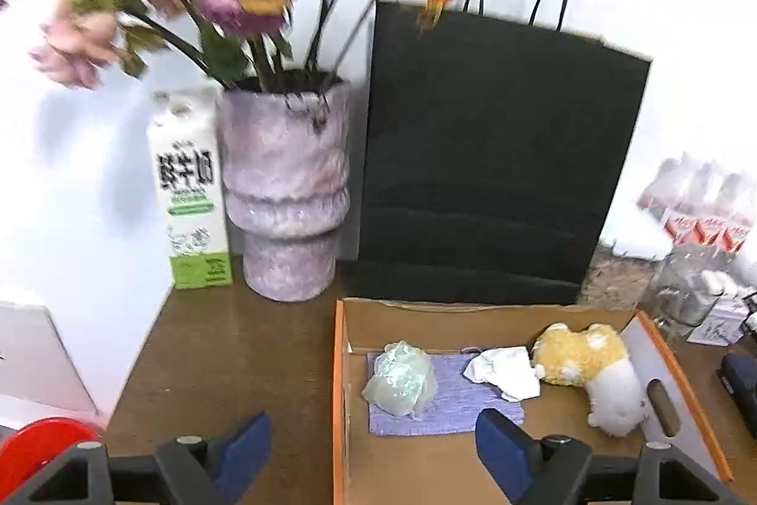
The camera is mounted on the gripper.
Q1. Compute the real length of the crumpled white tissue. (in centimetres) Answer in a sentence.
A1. Tip to tip, the crumpled white tissue measures about 6.7 cm.

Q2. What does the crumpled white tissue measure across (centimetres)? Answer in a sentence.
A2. The true width of the crumpled white tissue is 4.8 cm.

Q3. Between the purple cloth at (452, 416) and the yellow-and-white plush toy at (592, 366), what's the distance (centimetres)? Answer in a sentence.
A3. The segment joining the purple cloth and the yellow-and-white plush toy has a length of 14.6 cm.

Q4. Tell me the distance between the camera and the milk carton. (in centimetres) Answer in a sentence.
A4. In this image, the depth of the milk carton is roughly 43.4 cm.

